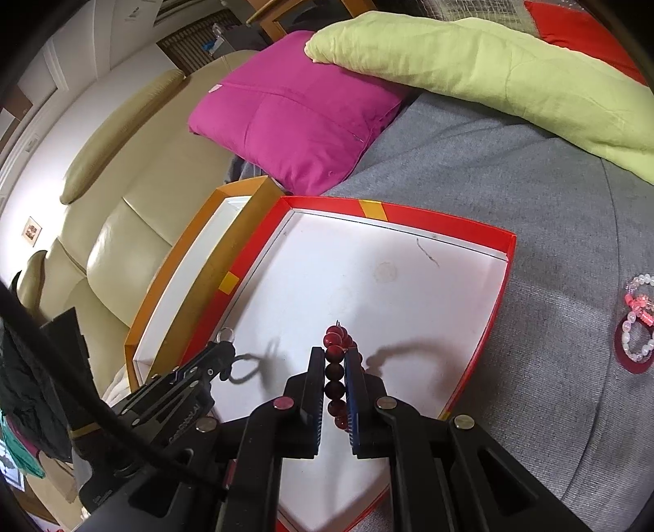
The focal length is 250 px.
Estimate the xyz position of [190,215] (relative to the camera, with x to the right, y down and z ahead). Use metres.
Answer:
(-0.284, -0.146, 0.434)

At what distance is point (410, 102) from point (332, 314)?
34.3 cm

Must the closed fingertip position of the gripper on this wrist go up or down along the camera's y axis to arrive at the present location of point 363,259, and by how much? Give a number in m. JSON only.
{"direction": "up", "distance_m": 0.061}

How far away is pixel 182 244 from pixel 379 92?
1.364ft

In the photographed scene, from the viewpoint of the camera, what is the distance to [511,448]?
9.5 cm

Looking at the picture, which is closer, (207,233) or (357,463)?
(357,463)

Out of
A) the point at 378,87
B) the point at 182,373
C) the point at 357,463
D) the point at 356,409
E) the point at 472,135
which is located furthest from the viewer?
the point at 378,87

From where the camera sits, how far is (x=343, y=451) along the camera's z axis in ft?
0.472

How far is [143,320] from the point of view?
1.209ft

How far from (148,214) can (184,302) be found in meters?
0.306

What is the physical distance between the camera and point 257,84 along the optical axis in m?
0.302

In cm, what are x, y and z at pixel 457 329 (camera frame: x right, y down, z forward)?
(8.1, 2.6, 14.6)

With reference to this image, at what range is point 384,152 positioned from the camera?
0.944ft

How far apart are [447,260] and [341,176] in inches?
7.58

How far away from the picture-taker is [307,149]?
291 millimetres

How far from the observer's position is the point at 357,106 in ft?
0.933

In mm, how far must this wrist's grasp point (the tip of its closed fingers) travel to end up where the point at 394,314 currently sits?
66

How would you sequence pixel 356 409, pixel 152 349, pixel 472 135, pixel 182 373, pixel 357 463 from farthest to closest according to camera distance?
pixel 152 349 → pixel 472 135 → pixel 182 373 → pixel 357 463 → pixel 356 409

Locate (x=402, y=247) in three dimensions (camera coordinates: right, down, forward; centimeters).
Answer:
(5.8, -3.4, 19.8)

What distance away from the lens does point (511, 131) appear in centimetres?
19.9

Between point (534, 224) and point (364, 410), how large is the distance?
0.198 meters

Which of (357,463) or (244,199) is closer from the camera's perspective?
(357,463)

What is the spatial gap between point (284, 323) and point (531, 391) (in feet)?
0.679

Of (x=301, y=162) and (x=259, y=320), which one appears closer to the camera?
(x=259, y=320)

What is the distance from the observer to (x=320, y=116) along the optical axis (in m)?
0.286

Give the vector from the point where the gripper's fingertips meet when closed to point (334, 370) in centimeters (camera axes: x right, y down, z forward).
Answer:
(0.1, 0.1, -1.9)

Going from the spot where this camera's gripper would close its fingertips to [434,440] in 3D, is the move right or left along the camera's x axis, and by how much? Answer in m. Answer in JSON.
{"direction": "right", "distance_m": 0.030}
